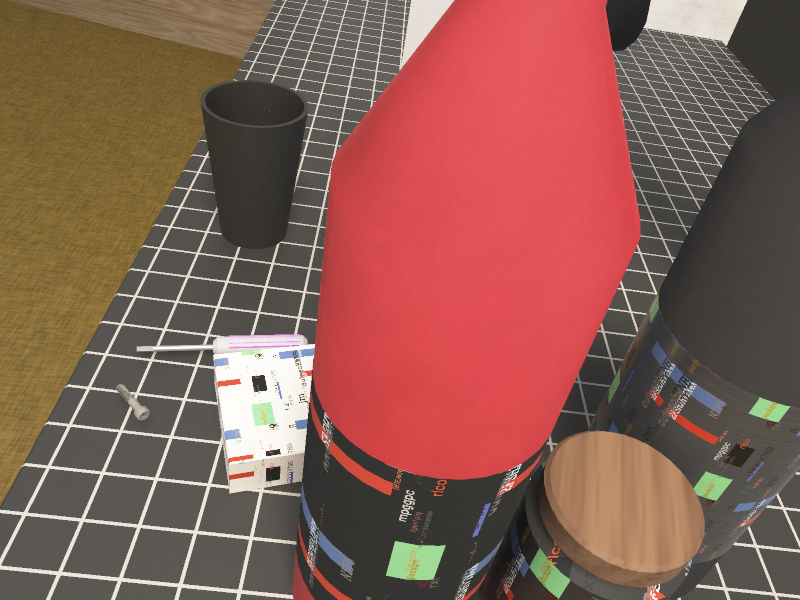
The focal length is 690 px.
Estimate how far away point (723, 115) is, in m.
0.884
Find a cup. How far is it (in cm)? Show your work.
Location: (254, 157)
Opposite edges: (255, 80), (255, 248)
Apparent size = 248 - 80 = 168 px
Real size ≈ 12.5 cm
Depth = focal length * real size / apparent size = 690 * 12.5 / 168 = 51.3 cm
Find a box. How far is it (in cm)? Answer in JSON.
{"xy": [264, 414], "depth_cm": 37.9}
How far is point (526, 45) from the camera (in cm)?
14.9
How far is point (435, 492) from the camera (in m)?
0.215
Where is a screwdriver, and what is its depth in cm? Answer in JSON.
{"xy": [236, 344], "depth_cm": 43.5}
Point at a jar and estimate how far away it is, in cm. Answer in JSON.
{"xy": [599, 526], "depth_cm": 25.9}
